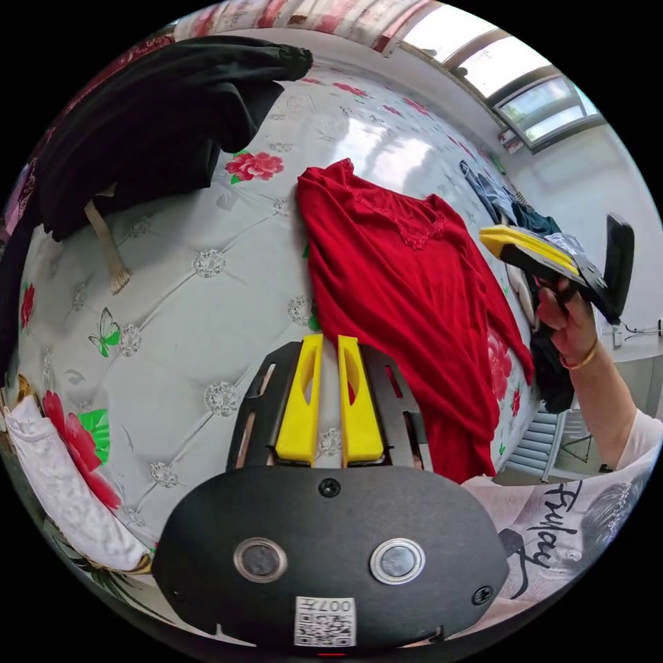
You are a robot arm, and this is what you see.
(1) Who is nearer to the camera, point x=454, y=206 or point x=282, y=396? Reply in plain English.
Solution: Point x=282, y=396 is in front.
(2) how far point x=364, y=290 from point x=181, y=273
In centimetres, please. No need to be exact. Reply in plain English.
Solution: Just about 22 cm.
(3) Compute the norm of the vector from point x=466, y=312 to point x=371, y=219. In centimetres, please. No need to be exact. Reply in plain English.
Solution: It comes to 24 cm.
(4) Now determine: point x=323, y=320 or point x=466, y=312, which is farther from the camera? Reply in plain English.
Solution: Point x=466, y=312 is more distant.
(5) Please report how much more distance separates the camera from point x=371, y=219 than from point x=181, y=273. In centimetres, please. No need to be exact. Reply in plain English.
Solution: Just about 9 cm.
